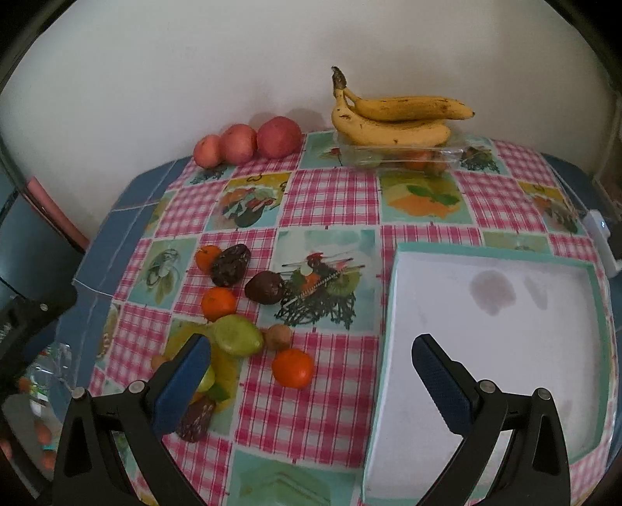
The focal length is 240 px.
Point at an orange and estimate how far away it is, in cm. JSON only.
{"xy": [292, 366], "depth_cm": 18.2}
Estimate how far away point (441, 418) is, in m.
0.151
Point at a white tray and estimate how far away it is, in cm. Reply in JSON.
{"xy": [493, 324], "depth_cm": 17.7}
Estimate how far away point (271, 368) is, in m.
0.192
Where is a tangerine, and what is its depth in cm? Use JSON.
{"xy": [206, 255], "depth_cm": 26.6}
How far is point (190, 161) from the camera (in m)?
0.482
